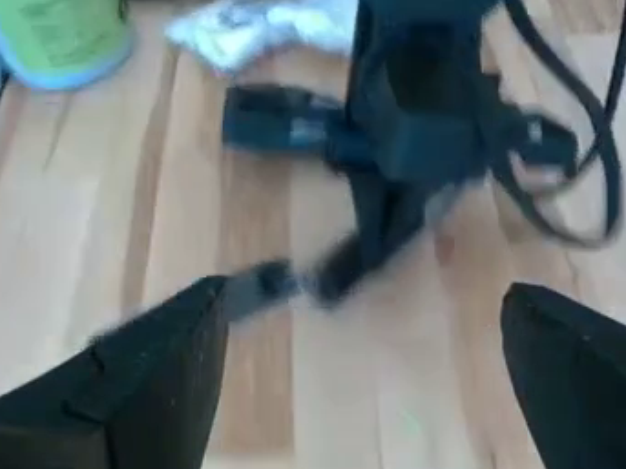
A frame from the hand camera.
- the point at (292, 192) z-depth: 395 mm
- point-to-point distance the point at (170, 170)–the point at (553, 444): 359 mm
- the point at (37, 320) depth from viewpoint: 357 mm
